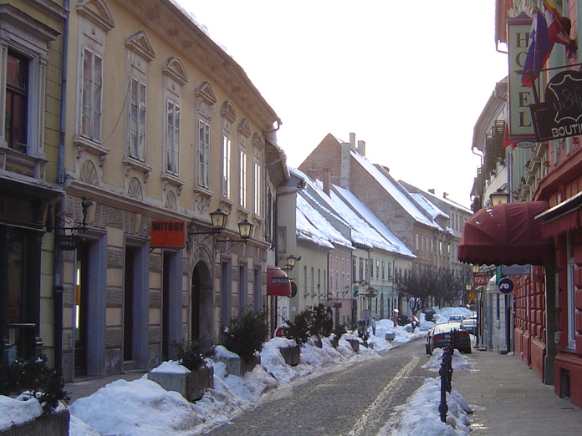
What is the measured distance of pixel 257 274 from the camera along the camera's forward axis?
1274 inches

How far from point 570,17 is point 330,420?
774 centimetres

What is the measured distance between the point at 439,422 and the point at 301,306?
35.9 metres

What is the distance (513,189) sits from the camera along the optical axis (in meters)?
31.2

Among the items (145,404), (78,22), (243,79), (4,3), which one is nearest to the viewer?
(145,404)

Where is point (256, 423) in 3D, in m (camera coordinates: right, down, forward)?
(-0.50, 3.00, 13.80)

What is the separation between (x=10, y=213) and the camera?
1548cm

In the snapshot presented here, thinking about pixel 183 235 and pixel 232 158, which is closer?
pixel 183 235

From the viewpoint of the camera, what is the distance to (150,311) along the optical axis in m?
21.6

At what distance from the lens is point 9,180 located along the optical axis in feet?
48.9

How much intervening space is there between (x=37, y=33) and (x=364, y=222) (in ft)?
188

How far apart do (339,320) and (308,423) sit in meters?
43.7

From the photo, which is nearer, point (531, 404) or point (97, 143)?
point (531, 404)

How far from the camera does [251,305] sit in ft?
102

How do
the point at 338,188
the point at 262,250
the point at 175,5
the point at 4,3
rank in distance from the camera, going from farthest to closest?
the point at 338,188 → the point at 262,250 → the point at 175,5 → the point at 4,3

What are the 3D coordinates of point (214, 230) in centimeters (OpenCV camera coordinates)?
(-191, 32, 2361)

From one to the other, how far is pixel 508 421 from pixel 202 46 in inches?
566

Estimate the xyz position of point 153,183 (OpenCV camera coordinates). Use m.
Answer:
(-3.15, -0.80, 21.69)

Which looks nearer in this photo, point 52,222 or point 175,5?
point 52,222

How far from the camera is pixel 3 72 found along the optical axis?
15.5 meters

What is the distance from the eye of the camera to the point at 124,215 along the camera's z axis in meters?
20.0

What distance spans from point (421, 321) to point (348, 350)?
36.7 m

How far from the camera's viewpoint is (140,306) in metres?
21.3
